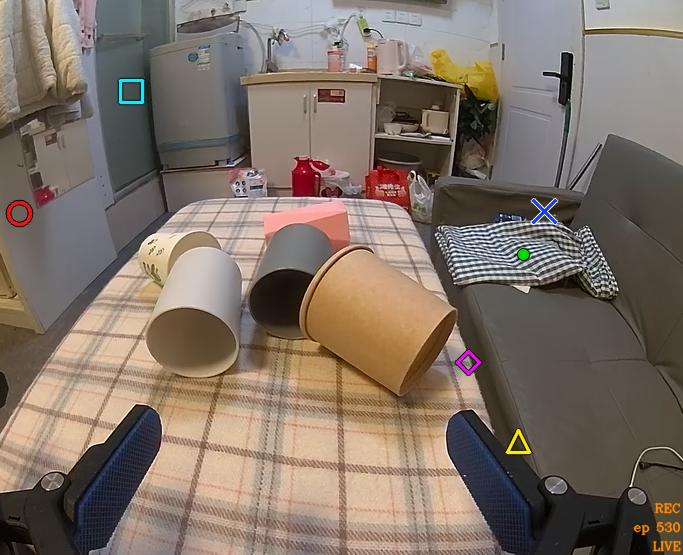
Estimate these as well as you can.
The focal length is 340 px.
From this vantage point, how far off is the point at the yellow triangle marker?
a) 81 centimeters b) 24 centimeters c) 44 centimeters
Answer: c
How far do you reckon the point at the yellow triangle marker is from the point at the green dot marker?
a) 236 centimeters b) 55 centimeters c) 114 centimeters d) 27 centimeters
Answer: b
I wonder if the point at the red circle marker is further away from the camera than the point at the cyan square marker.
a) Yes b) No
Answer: b
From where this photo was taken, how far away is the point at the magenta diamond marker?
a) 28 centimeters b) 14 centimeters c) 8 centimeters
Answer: a
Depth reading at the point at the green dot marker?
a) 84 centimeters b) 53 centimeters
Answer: a
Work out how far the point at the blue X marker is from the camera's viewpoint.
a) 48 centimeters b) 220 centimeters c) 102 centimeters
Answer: c
